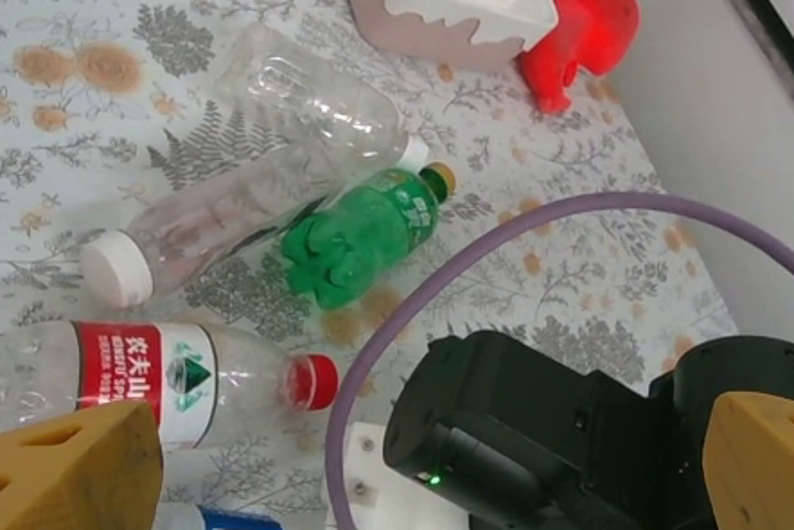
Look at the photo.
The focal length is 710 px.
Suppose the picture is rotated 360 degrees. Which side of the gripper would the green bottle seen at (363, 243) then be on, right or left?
left
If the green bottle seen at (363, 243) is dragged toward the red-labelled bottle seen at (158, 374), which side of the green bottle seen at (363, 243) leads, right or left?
left
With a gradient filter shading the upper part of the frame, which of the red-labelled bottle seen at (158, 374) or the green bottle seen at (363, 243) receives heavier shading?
the green bottle
